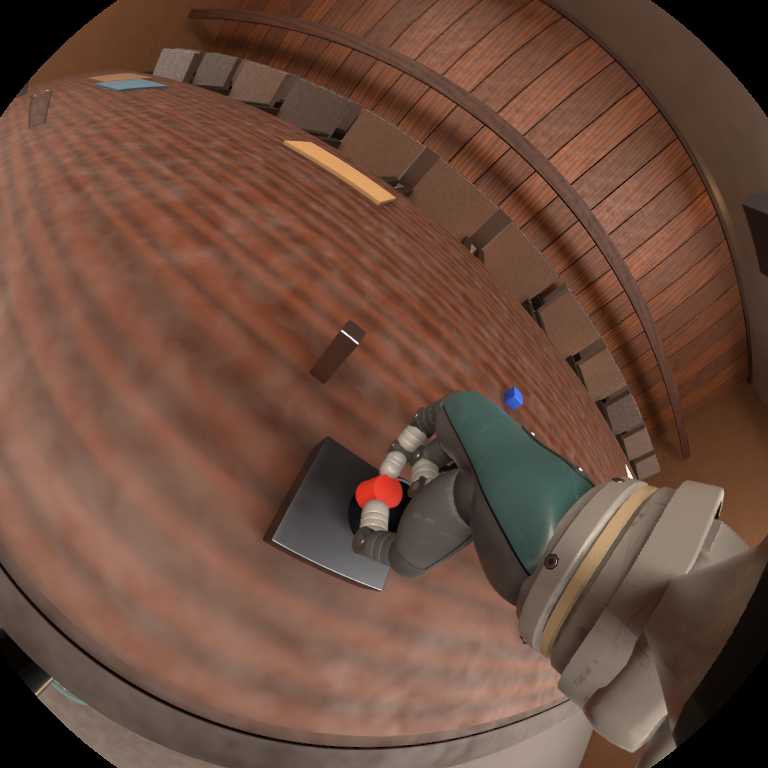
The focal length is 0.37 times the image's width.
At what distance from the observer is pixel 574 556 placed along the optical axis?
4.4 centimetres

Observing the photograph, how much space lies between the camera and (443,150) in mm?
1797

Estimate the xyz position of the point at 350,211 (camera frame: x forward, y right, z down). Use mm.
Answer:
(532, -73, -375)

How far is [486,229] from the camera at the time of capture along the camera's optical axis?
6.547ft

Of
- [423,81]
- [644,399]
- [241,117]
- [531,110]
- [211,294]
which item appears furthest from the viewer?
[644,399]

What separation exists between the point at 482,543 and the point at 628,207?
303.1cm

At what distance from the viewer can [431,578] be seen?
0.235 m

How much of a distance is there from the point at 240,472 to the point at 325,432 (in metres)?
0.089

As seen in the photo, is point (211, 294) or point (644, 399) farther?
point (644, 399)

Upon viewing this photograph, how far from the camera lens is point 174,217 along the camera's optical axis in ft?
0.834

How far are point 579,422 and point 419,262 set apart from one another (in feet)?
2.430

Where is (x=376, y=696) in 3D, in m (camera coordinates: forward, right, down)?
(0.136, -0.007, 0.274)

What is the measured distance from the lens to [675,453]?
8.167 ft

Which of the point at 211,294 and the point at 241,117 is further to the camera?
the point at 241,117

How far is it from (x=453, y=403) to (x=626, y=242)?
3.007m

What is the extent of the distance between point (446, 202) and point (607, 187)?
5.396 ft

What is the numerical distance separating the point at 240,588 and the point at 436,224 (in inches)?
41.88

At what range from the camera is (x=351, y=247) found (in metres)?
0.450

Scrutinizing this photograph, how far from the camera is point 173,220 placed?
9.90 inches

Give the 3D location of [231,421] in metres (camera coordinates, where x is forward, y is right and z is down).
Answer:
(0.207, -0.125, 0.031)

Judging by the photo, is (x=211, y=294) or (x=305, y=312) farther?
(x=305, y=312)

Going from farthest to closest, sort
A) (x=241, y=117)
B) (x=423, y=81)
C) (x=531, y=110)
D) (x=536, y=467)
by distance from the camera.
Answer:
(x=531, y=110) → (x=423, y=81) → (x=241, y=117) → (x=536, y=467)

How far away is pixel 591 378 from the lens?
1.902m
